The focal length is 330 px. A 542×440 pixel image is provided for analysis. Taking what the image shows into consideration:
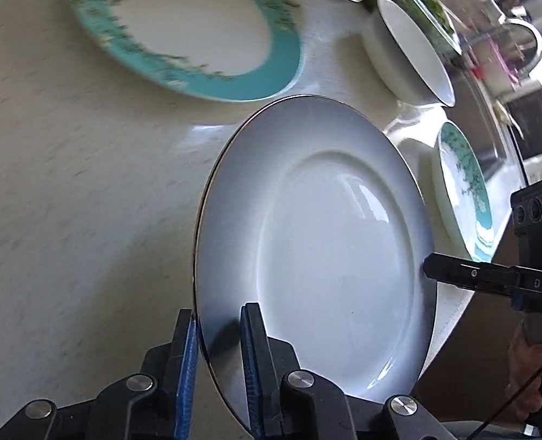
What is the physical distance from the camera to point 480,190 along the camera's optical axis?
461mm

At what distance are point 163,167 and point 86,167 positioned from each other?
0.154ft

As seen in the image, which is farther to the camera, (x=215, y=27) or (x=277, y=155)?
(x=215, y=27)

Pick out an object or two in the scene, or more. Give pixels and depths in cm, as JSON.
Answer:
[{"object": "grey-blue plate", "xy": [317, 253], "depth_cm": 18.9}, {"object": "large teal-rimmed floral plate", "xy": [184, 15], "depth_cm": 23.9}]

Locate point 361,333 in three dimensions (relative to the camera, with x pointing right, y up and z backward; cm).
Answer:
(5.9, -7.0, -19.5)

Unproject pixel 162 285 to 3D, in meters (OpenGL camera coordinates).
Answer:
(-0.060, -0.036, -0.174)

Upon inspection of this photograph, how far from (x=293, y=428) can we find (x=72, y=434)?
0.054 metres

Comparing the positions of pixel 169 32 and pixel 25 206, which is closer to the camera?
pixel 25 206

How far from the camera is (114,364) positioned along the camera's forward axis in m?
0.146

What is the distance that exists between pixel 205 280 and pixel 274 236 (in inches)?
1.95

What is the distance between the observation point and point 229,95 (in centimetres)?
21.6

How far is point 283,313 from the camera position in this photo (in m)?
0.162

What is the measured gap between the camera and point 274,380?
3.32 inches

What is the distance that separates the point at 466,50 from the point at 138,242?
1.175 meters

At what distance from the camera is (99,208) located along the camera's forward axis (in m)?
0.163

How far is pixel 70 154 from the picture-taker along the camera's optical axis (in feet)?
0.523

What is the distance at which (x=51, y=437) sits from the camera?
0.161 ft

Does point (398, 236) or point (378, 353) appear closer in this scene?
point (378, 353)
